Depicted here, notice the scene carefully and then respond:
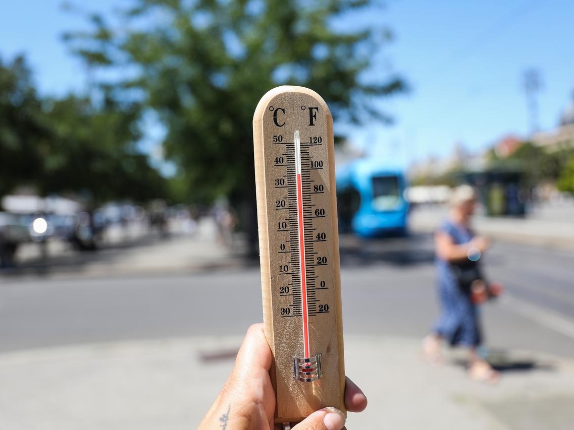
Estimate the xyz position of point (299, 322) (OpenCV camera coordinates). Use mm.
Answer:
(32, 275, 1386)

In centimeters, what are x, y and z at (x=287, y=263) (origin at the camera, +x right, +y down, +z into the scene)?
(0, 12, 140)

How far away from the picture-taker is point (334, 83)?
51.6 ft

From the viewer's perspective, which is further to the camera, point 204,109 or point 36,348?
point 204,109

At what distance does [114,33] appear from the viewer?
1727 cm

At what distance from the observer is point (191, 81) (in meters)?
15.0

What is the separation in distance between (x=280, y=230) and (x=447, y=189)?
263ft

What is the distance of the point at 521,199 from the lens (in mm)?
31181

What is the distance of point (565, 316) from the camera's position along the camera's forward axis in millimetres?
8055

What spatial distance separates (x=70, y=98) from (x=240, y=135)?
17.3m

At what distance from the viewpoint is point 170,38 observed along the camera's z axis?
51.1 feet

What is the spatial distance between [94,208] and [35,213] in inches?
187

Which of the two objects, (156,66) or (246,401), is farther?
(156,66)

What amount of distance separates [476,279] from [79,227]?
80.2 ft

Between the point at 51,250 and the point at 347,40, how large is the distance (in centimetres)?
2088

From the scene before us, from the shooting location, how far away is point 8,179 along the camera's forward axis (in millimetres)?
22059

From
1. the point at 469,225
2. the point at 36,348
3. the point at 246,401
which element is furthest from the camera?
the point at 36,348

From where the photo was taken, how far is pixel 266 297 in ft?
4.56

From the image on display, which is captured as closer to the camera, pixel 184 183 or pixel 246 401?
pixel 246 401

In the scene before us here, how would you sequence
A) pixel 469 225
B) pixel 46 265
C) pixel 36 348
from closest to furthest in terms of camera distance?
pixel 469 225
pixel 36 348
pixel 46 265

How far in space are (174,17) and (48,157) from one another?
14.8 m

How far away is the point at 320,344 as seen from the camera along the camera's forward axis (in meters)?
1.38

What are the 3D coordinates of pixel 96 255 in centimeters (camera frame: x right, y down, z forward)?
(-822, 174, 2360)
